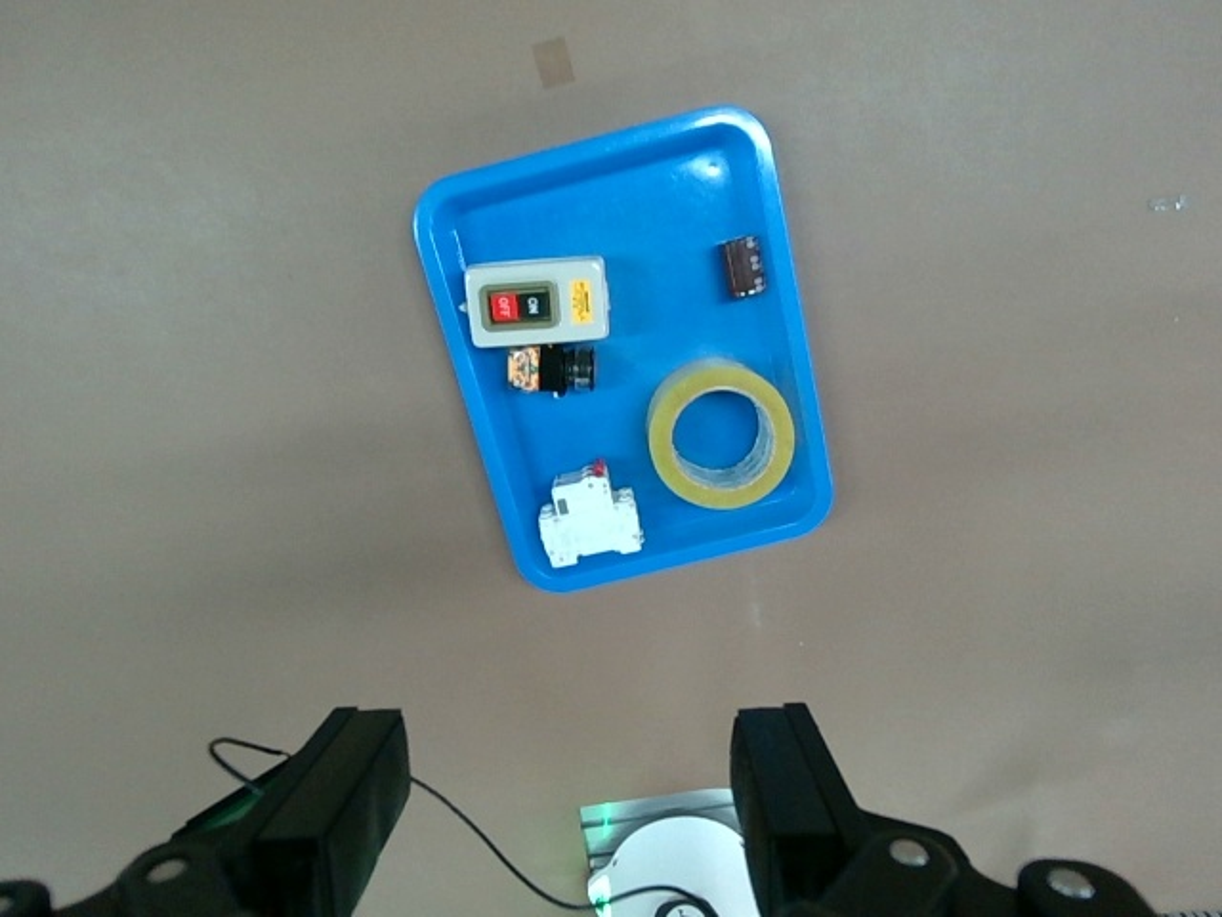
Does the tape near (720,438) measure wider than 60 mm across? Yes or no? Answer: yes
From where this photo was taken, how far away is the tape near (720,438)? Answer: Maybe 60.9 cm.
